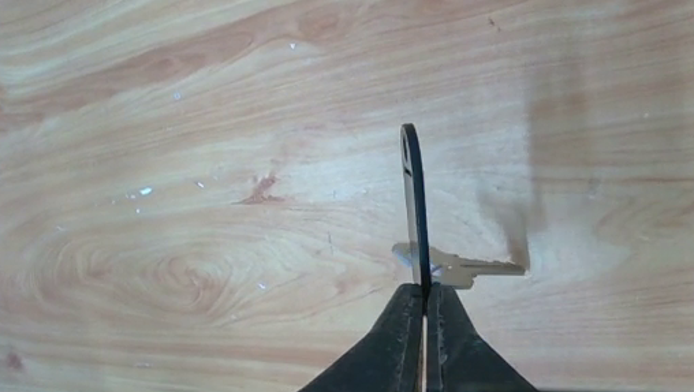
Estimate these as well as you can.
how far the point at [52, 89] from the silver blade at [473, 267]
(a) 9.4 inches
(b) 28.8 inches
(c) 19.8 inches
(d) 13.7 inches
(a)
how far the point at [278, 67] from the point at [142, 164]
(a) 35.9 inches
(b) 3.8 inches
(c) 8.1 inches
(d) 17.0 inches
(b)
how far the point at [497, 163] from the point at [689, 148]
(a) 10.2 inches
(b) 2.4 inches
(c) 21.2 inches
(d) 4.9 inches
(b)
how far the point at [549, 318] from the point at [579, 372]
(a) 0.9 inches
(b) 0.4 inches
(a)
Can you tell how much farther the camera is from the point at [52, 89] than from the point at [689, 148]?
(a) 6.3 inches
(b) 10.8 inches
(a)
Identify whichever of the silver blade at [473, 267] and the point at [278, 67] lies farther from the camera.
(a) the point at [278, 67]
(b) the silver blade at [473, 267]
(a)
